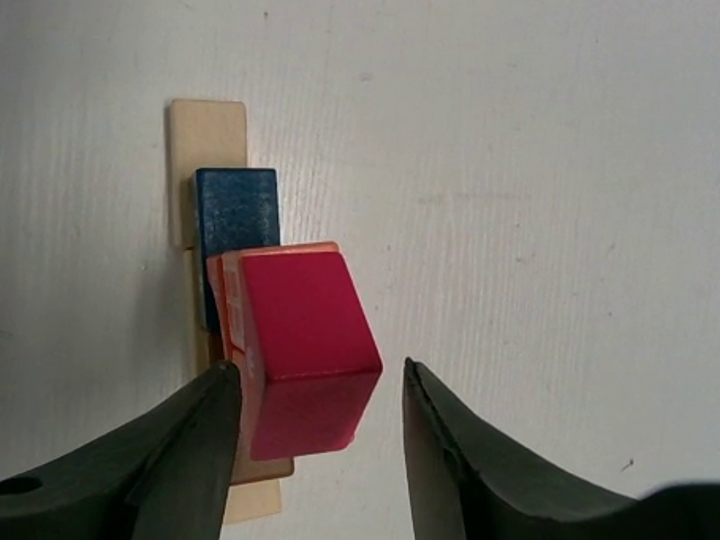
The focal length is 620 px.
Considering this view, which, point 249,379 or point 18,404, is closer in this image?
point 249,379

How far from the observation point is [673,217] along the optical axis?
1.177ft

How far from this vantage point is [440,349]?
31.0 cm

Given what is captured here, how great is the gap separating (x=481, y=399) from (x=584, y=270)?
9.1cm

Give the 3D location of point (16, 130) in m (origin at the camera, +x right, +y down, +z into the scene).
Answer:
(-0.135, -0.055, 0.242)

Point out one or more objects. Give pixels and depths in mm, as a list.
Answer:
- tan base plank [206,154]: 254 mm
- blue block [236,209]: 230 mm
- red block [299,339]: 158 mm

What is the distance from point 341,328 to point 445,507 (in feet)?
0.257

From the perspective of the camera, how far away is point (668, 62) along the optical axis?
354 millimetres

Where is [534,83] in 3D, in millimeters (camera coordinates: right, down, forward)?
(89, -95, 324)

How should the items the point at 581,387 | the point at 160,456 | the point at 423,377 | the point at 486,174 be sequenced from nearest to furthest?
the point at 160,456, the point at 423,377, the point at 486,174, the point at 581,387

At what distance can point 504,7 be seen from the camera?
1.039 ft

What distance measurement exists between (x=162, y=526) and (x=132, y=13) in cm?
23.1

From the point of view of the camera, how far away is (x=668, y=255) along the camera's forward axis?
35.8cm

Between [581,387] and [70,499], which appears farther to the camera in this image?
[581,387]

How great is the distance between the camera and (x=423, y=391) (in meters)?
0.120

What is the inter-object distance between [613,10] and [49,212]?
0.981ft

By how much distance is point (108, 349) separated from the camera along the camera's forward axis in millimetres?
256

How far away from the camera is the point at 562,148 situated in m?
0.331
